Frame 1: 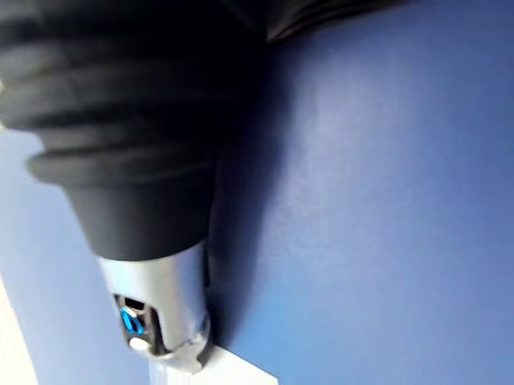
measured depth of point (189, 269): 8.6 cm
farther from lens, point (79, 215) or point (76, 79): Point (79, 215)
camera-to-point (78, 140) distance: 6.0 cm
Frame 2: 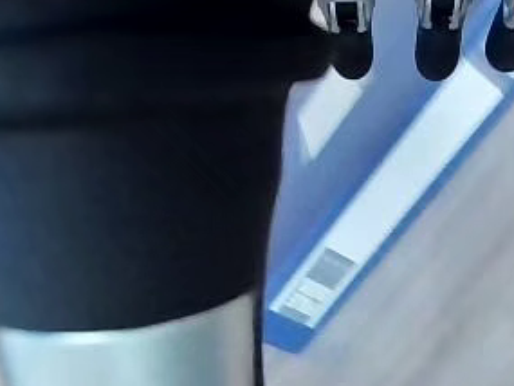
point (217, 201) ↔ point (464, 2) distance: 12.7 cm
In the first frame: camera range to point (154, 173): 6.5 cm
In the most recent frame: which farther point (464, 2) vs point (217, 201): Point (464, 2)
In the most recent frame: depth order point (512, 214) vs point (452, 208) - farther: Point (452, 208)
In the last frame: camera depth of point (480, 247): 20.9 cm
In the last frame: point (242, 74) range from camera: 5.6 cm
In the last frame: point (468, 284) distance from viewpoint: 20.6 cm
